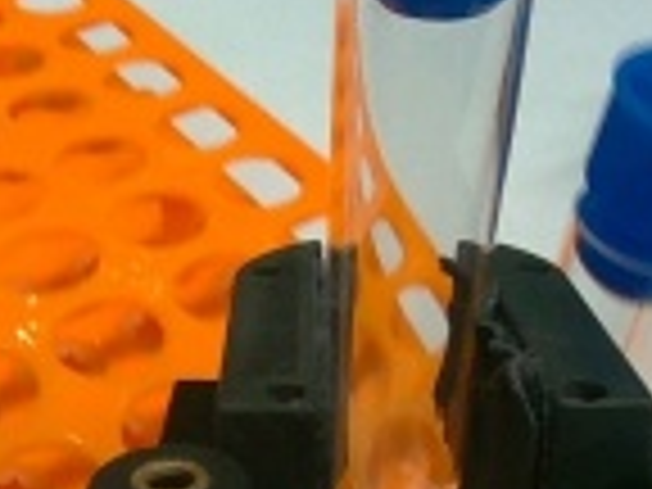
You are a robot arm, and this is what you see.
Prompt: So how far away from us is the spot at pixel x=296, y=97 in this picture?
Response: In this image, the depth of the spot at pixel x=296, y=97 is roughly 31.0 centimetres.

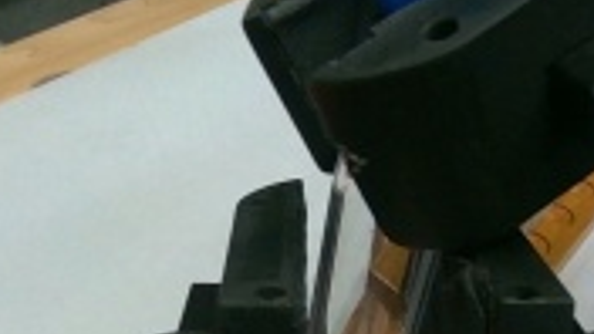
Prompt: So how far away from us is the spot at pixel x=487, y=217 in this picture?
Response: In this image, the depth of the spot at pixel x=487, y=217 is roughly 7.3 centimetres.

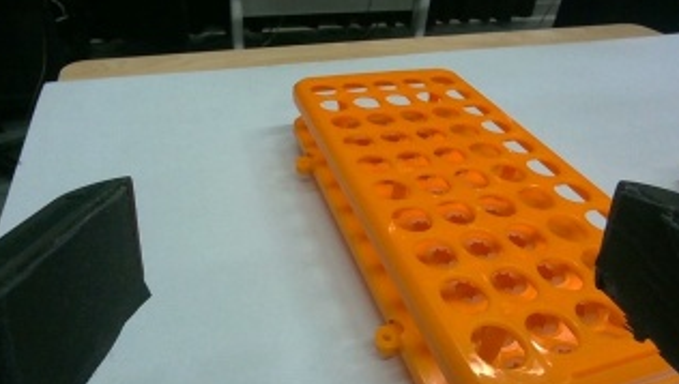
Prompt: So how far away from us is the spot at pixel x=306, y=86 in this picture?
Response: In this image, the depth of the spot at pixel x=306, y=86 is roughly 31.2 centimetres.

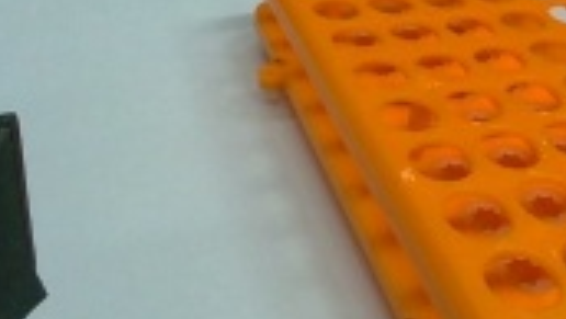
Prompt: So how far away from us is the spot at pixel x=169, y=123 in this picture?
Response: In this image, the depth of the spot at pixel x=169, y=123 is roughly 29.1 centimetres.

